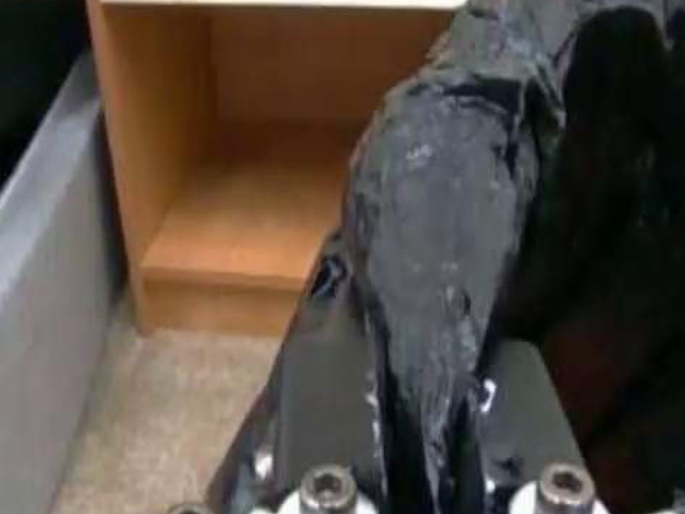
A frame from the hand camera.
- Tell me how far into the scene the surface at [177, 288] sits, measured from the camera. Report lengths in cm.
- around 75.7 centimeters
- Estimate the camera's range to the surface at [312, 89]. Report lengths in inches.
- around 38.4 inches
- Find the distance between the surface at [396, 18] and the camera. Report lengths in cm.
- around 92.2 centimeters
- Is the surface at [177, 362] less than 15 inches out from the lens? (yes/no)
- no
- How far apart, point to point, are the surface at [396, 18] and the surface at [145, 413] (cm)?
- around 49.0 centimeters
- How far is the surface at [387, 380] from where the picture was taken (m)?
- around 0.110 meters
